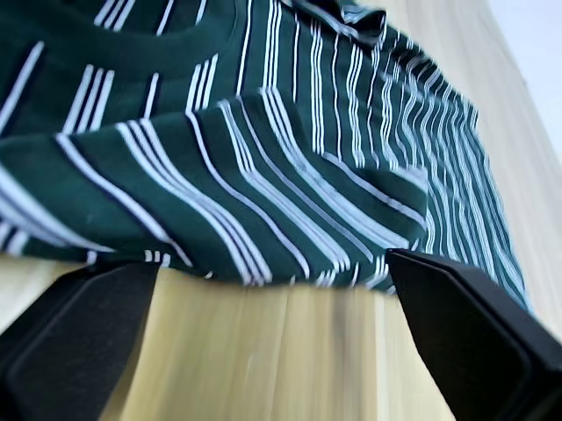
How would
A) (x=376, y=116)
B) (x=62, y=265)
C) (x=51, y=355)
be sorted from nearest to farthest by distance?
(x=51, y=355) < (x=62, y=265) < (x=376, y=116)

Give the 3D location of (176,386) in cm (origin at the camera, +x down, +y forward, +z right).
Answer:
(6.2, 10.2, -4.0)

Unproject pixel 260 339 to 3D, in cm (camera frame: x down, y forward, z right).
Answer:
(5.2, 12.1, -0.9)

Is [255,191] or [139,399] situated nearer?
[139,399]

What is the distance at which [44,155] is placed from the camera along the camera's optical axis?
98 mm

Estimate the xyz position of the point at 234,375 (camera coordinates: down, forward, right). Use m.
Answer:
(0.062, 0.111, -0.019)

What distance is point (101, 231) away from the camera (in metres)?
0.094

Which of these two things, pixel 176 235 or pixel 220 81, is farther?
pixel 220 81

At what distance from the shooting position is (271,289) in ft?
0.429

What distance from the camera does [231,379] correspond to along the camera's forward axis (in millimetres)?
110

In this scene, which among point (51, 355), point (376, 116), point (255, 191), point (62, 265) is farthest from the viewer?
point (376, 116)

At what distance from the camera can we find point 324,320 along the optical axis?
0.140m

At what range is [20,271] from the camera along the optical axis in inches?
3.77

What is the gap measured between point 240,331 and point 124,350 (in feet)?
0.163

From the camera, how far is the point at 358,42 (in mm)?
235

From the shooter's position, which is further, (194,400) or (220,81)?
(220,81)

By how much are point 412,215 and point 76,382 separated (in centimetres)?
17.0

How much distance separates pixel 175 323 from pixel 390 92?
0.253m

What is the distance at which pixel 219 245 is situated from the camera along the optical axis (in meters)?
0.114

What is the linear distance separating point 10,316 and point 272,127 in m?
0.135

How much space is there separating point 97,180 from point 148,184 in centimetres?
1.9

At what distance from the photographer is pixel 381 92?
23.4 centimetres
